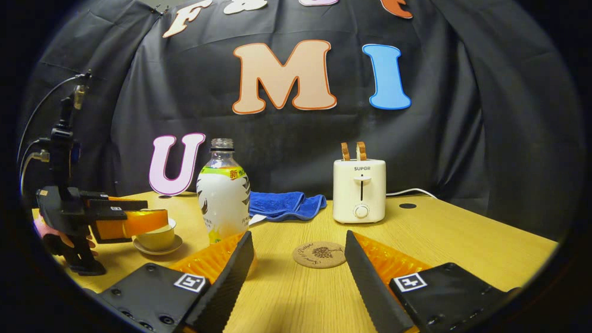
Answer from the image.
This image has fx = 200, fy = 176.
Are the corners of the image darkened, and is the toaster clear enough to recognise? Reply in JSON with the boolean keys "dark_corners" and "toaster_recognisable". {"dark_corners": true, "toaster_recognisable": true}
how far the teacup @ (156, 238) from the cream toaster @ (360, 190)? 40.6 cm.
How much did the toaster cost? I can't tell the toaster's price from the photo.
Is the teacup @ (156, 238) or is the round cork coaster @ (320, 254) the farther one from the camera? The round cork coaster.
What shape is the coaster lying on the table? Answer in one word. Round
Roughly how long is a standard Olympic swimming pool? 50 metres
